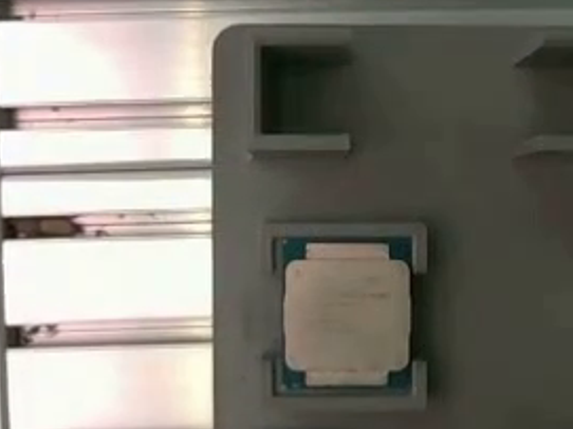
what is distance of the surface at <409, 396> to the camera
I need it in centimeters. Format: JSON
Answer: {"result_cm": 29}
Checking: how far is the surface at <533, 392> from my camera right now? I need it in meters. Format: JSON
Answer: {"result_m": 0.30}
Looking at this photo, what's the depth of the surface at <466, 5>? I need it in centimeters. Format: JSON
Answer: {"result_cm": 30}
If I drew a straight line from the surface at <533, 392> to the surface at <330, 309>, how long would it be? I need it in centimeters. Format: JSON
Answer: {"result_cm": 8}
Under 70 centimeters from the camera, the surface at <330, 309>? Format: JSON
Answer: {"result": true}
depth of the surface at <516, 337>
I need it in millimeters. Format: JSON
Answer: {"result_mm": 299}
